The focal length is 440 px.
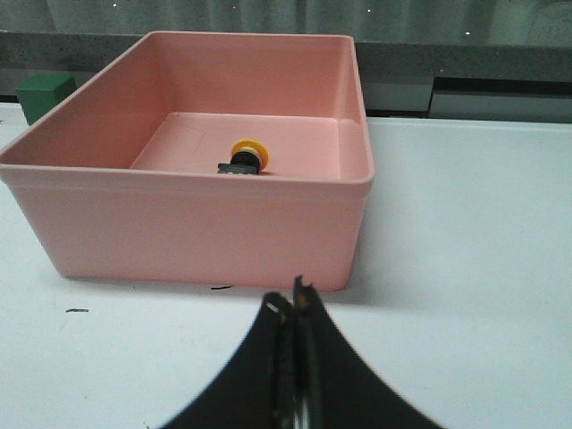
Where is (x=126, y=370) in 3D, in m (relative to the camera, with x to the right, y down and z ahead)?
(-0.094, 0.100, 0.267)

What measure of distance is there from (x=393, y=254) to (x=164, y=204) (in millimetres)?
185

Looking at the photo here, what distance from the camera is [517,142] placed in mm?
511

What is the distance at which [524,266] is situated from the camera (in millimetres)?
344

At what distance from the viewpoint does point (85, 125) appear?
37.4 cm

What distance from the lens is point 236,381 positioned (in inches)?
2.91

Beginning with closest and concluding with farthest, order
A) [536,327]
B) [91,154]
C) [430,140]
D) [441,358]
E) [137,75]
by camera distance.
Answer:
1. [441,358]
2. [536,327]
3. [91,154]
4. [137,75]
5. [430,140]

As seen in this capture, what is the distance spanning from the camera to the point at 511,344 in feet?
0.93

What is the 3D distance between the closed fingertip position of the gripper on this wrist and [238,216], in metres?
0.17

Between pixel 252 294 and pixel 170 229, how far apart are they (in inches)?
3.01

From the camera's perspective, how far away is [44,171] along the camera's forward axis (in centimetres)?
26.6

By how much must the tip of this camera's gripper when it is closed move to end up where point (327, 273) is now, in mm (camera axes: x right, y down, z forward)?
(28, 16, 188)

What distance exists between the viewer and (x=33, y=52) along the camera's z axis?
0.56m

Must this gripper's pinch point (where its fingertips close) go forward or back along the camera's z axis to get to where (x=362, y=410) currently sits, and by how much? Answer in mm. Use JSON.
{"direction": "back", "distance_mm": 52}

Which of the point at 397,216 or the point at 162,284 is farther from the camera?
the point at 397,216

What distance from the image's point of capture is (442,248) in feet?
1.18

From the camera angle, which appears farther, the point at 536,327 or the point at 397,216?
the point at 397,216

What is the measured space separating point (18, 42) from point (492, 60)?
1.880ft

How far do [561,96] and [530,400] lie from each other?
1.434 feet

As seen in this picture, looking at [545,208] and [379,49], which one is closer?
[545,208]

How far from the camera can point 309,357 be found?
0.266 ft

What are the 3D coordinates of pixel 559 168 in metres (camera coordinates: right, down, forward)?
(0.290, -0.037, 0.465)

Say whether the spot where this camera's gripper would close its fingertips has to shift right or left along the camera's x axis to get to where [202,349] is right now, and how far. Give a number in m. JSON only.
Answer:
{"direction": "left", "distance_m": 0.054}

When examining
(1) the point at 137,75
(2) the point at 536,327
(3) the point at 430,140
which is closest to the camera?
(2) the point at 536,327

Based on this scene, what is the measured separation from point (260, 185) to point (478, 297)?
0.18 metres

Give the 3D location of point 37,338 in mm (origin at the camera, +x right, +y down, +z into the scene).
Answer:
(-158, 86, 286)

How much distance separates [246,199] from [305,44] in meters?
0.30
